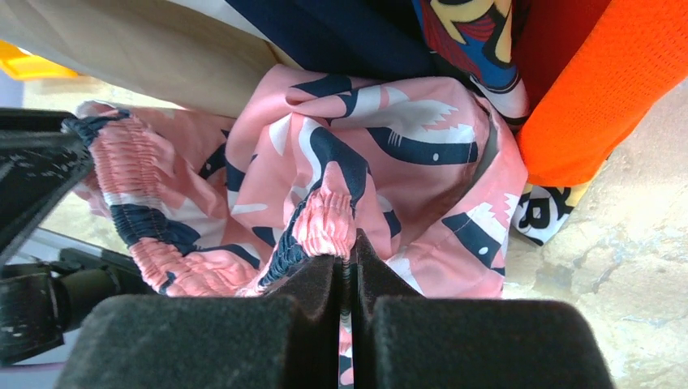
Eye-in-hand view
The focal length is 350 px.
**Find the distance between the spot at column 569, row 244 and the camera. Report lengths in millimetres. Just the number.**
260

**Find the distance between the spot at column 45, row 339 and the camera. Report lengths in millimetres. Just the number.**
323

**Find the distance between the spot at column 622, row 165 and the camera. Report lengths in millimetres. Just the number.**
248

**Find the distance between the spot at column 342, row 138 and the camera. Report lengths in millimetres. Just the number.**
176

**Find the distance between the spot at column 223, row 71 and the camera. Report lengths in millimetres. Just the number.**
203

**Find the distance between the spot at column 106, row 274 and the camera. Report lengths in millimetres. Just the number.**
409

